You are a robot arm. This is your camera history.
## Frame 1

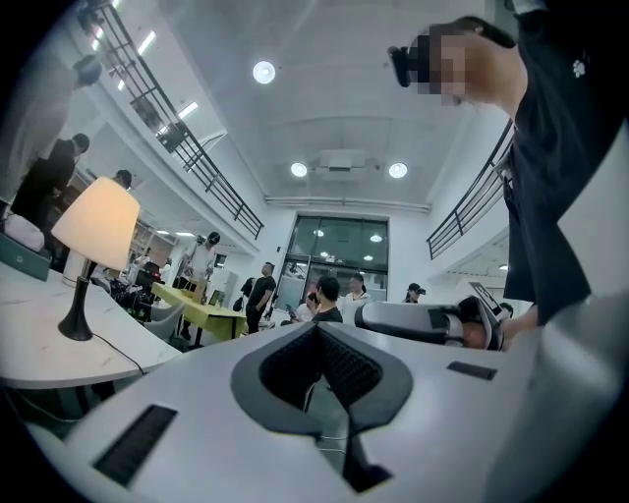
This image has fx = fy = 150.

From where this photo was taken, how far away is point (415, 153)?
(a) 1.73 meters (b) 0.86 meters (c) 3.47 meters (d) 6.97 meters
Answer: (c) 3.47 meters
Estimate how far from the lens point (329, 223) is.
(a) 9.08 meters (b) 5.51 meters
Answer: (b) 5.51 meters
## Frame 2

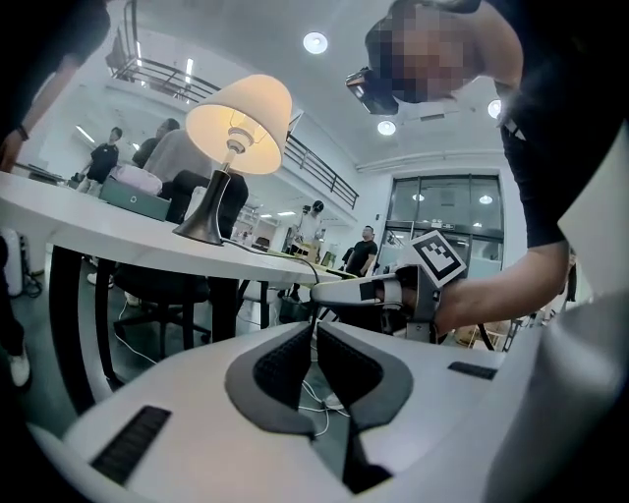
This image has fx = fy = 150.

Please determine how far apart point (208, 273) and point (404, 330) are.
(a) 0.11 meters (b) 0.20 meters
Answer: (b) 0.20 meters
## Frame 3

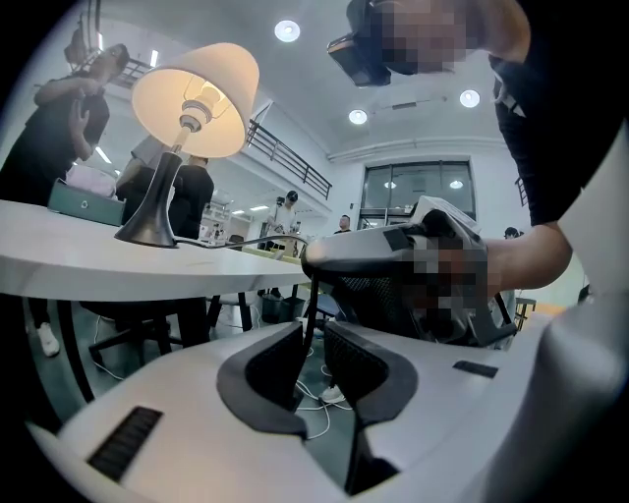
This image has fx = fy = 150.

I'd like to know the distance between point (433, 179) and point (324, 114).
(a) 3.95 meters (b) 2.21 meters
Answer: (a) 3.95 meters
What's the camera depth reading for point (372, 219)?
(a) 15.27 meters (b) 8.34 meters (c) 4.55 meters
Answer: (c) 4.55 meters
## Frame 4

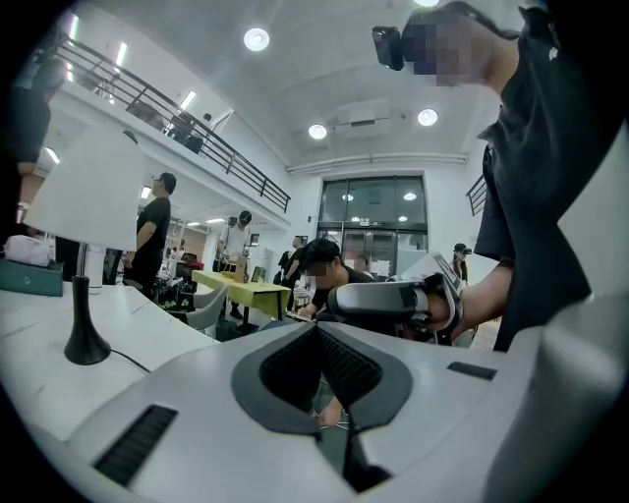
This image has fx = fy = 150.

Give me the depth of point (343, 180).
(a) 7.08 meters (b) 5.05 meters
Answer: (b) 5.05 meters
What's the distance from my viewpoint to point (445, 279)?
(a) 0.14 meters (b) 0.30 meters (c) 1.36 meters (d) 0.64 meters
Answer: (a) 0.14 meters
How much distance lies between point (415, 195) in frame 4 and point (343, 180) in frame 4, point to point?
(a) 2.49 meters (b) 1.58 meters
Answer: (a) 2.49 meters
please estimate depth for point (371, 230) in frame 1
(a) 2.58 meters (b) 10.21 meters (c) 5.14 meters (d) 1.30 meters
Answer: (c) 5.14 meters
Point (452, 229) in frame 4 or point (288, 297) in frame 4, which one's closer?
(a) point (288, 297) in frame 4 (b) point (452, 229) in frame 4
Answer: (a) point (288, 297) in frame 4
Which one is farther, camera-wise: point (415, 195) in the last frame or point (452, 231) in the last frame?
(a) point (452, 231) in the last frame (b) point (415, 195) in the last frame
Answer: (b) point (415, 195) in the last frame
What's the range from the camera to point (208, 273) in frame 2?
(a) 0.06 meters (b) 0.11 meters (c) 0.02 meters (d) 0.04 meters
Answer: (b) 0.11 meters
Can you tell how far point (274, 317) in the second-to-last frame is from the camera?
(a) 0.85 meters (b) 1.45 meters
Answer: (b) 1.45 meters
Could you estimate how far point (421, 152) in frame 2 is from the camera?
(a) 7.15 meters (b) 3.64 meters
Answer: (b) 3.64 meters
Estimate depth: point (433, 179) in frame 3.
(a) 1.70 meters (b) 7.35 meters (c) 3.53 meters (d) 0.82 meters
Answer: (c) 3.53 meters
